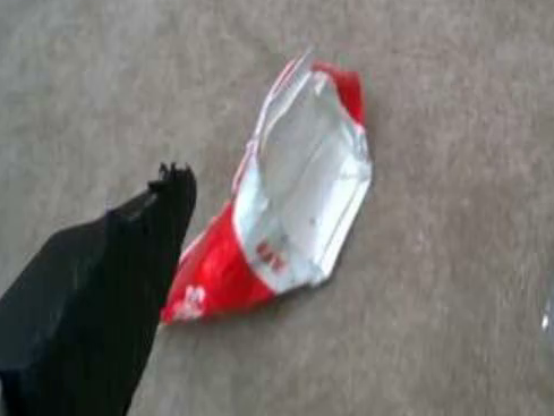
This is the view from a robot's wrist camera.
<question>Depth comparison between the crumpled red-white wrapper @ <287, 201> and the surface at <192, 86>: which is farther?</question>
<answer>the surface at <192, 86></answer>
<question>Estimate the real-world distance between the surface at <391, 13> and the crumpled red-white wrapper @ <287, 201>.</question>
<answer>17.9 centimeters</answer>
<question>Depth reading at the surface at <34, 304>?</question>
<answer>8.7 centimeters</answer>
<question>camera to the surface at <476, 116> distance pls</question>
<answer>33.9 centimeters</answer>
<question>Find the distance between the surface at <2, 154> and the camera.</question>
<answer>49.7 centimeters</answer>
